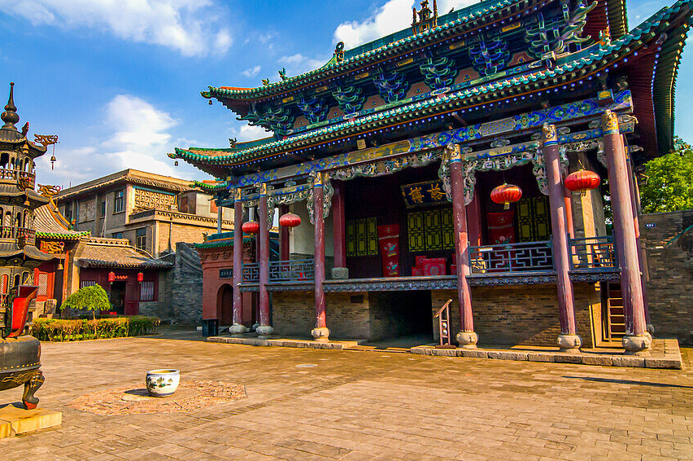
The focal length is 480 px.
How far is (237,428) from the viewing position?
5804 millimetres

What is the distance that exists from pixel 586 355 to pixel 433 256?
23.0ft

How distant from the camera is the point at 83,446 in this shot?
5.09 metres

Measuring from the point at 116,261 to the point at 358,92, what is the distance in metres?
17.9

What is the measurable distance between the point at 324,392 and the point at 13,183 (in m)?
5.72

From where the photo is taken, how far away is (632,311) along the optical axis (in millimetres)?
10511

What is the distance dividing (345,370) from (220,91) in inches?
497

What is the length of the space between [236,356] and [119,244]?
19.6m

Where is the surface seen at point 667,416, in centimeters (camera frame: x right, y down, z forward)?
(390, 226, 613)

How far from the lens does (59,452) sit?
4883mm

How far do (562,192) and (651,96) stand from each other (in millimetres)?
3706

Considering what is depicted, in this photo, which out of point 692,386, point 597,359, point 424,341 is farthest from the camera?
point 424,341

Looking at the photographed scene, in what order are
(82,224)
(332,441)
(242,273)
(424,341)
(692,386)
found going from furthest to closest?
1. (82,224)
2. (242,273)
3. (424,341)
4. (692,386)
5. (332,441)

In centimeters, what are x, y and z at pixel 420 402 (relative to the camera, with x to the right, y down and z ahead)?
(106, 251, 712)

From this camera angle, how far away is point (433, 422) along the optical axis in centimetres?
602

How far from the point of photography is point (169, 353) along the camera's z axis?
13.9 m

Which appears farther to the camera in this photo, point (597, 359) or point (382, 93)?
point (382, 93)

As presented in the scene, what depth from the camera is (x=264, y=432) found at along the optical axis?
18.4ft

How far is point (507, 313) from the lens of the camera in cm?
1301

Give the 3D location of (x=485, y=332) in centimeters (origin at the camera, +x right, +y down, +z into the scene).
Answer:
(375, 275, 1324)

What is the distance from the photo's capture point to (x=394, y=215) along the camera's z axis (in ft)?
57.7

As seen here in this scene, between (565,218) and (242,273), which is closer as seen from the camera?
(565,218)

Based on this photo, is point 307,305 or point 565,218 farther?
point 307,305
